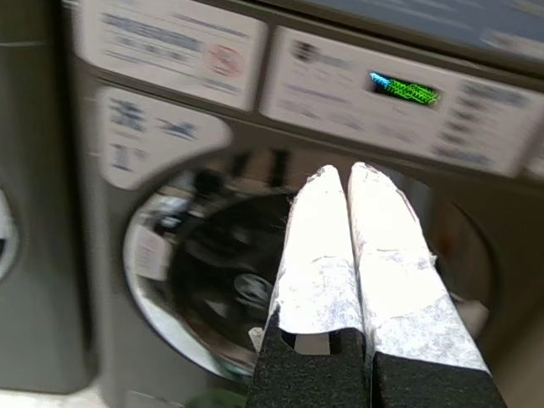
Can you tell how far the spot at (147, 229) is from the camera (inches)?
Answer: Approx. 29.6 inches.
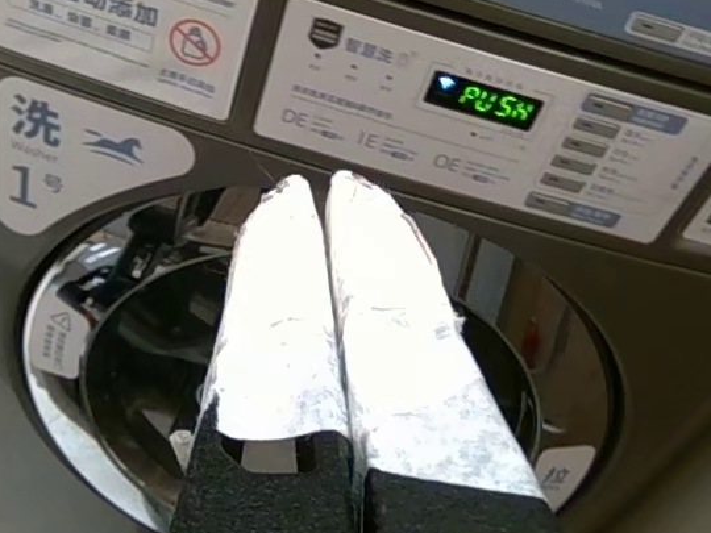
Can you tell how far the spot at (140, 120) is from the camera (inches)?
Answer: Approx. 22.4 inches.
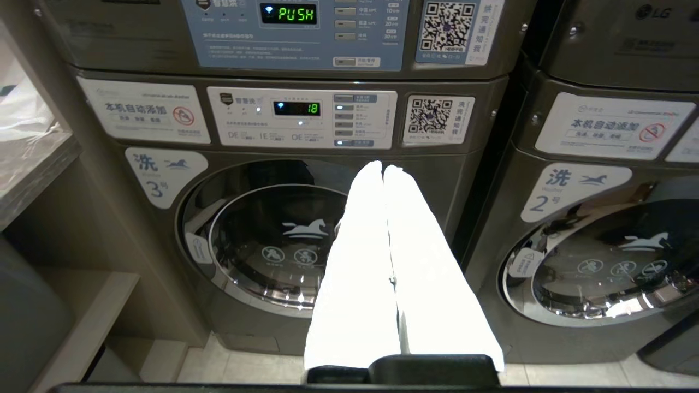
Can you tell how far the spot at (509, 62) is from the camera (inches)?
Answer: Approx. 20.2 inches.
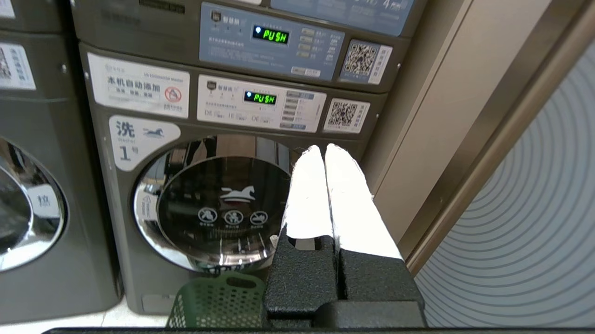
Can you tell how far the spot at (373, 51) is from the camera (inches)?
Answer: Approx. 25.5 inches.
